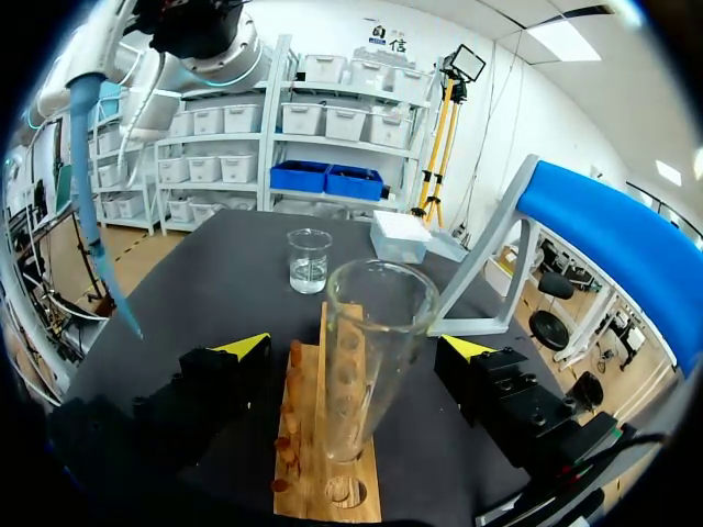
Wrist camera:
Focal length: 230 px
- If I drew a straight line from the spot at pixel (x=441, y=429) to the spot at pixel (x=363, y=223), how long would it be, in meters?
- Approx. 0.540 m.
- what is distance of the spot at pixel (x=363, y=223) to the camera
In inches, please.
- Approx. 25.2 in.
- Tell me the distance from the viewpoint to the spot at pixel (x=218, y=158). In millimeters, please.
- Approx. 1572 mm.
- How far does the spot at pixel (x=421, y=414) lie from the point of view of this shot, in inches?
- Approx. 7.8 in.
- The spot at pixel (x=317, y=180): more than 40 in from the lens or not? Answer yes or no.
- Yes.
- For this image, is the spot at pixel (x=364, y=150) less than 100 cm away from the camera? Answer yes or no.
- No.
